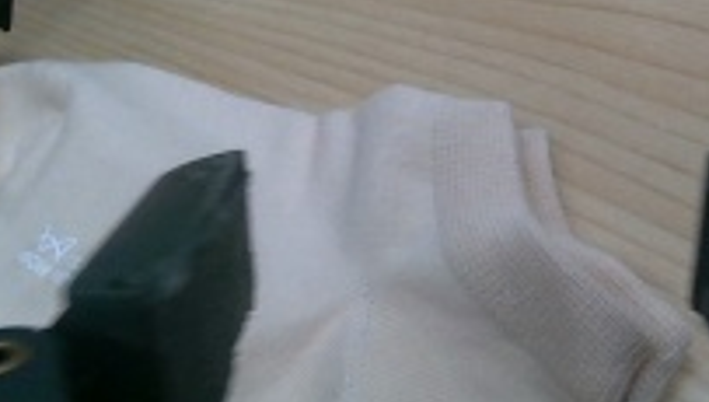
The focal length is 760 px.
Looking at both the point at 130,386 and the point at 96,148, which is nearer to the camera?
the point at 130,386

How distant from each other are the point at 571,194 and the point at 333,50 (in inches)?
3.31

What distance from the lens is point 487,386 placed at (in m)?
0.129

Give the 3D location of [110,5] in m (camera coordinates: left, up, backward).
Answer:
(0.082, 0.067, -0.261)

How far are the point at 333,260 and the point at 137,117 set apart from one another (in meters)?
0.071

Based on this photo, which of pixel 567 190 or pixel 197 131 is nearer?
pixel 567 190

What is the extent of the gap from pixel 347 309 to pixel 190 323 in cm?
7.2

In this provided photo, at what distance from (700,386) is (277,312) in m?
0.077

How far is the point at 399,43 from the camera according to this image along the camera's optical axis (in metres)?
0.202

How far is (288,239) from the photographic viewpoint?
0.161 m

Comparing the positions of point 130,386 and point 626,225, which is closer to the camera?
point 130,386

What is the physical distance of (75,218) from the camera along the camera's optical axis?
17.5 centimetres

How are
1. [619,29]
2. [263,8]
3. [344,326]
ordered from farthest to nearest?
[263,8]
[619,29]
[344,326]

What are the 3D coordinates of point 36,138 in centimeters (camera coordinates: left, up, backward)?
(8.0, 1.6, -19.9)

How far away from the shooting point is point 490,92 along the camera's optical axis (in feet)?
0.594

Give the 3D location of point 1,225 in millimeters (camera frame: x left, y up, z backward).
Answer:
(81, -5, -184)

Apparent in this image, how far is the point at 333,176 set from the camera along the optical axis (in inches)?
6.55

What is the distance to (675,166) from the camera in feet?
0.498

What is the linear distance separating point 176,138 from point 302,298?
2.36 inches

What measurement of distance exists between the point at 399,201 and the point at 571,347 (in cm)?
4.4

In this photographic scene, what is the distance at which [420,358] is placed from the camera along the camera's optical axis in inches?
5.30

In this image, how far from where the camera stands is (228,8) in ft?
0.782

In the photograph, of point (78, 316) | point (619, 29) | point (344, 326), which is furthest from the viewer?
point (619, 29)
